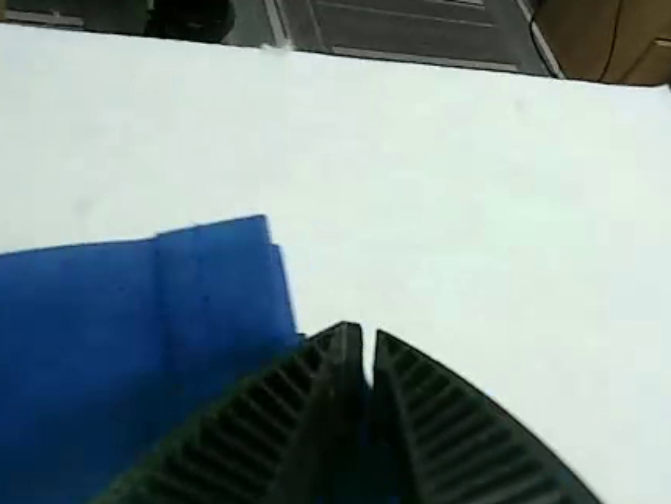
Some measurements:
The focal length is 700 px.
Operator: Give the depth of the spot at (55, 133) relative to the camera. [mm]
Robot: 246 millimeters.
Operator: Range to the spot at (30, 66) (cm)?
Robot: 25.8 centimeters.
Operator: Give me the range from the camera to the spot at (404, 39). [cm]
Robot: 155.8 centimeters.
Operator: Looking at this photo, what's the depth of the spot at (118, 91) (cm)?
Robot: 26.4 centimeters.
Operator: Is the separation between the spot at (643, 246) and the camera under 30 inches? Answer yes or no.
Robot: Yes.
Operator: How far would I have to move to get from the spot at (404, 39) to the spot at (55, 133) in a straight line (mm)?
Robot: 1403 millimeters.
